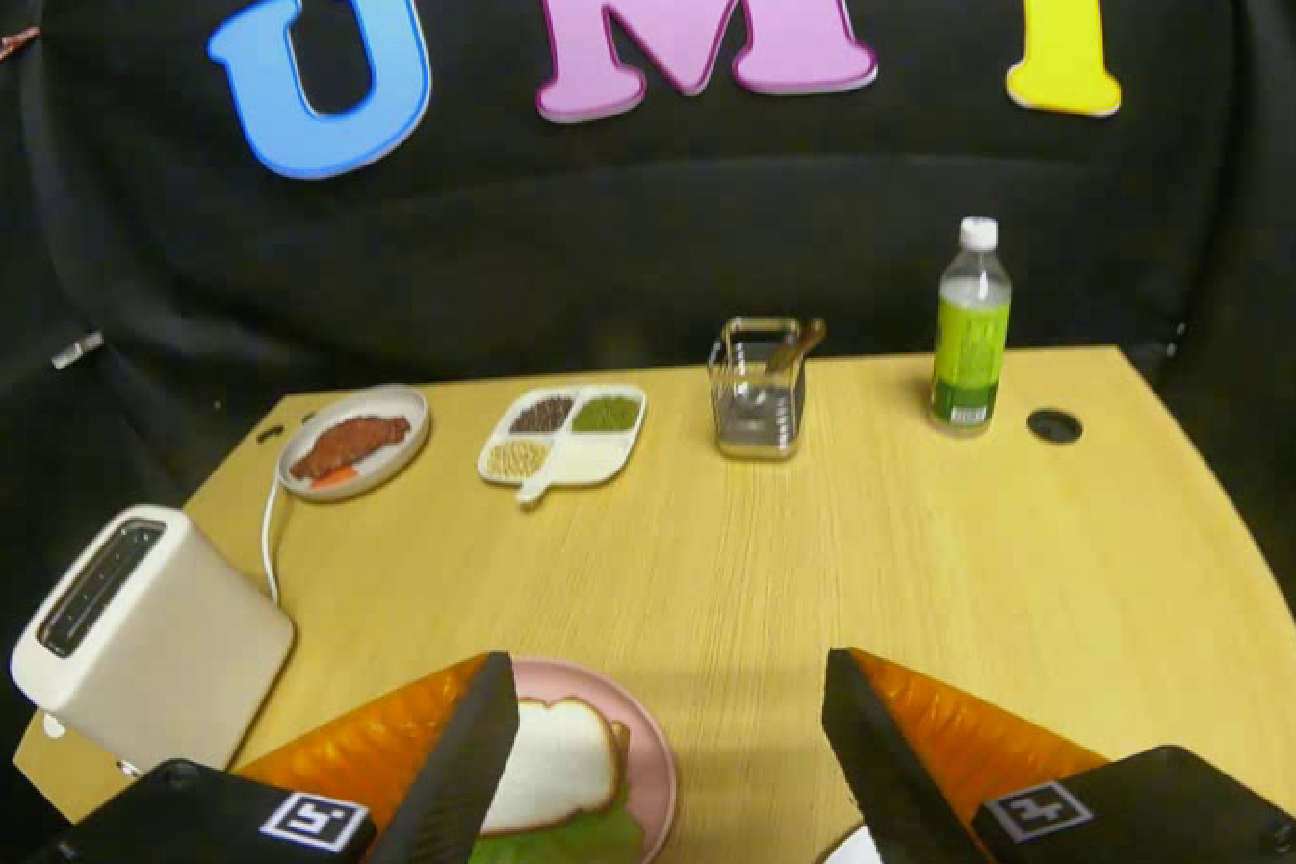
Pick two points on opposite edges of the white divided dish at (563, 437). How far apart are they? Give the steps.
Real span ≈ 17.6 cm
Opposite edges: (478, 464), (645, 413)
Span in the image = √((645 − 478)² + (464 − 413)²) = 175 px
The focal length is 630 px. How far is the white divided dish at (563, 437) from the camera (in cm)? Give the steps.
Depth = focal length × real span / span in the image = 630 × 17.6 / 175 = 63.4 cm
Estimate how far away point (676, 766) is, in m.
0.321
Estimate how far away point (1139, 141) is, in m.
0.524
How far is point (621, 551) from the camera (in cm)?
48.7
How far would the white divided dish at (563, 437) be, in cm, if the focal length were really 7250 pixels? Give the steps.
Depth = focal length × real span / span in the image = 7250 × 17.6 / 175 = 729.1 cm
